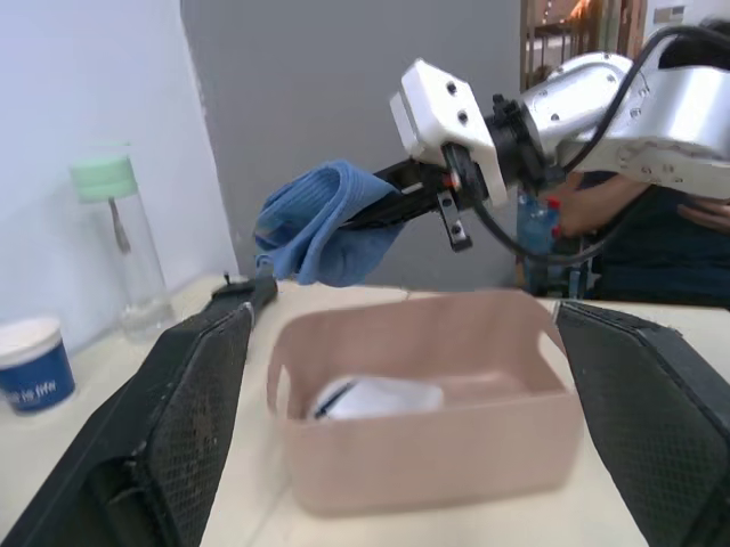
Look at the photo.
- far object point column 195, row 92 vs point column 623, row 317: point column 195, row 92
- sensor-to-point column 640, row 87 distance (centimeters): 25.4
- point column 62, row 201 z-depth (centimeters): 58.8
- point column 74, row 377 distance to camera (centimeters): 56.0
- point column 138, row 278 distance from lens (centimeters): 61.4
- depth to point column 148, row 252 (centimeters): 62.1
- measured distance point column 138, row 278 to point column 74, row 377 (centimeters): 14.5
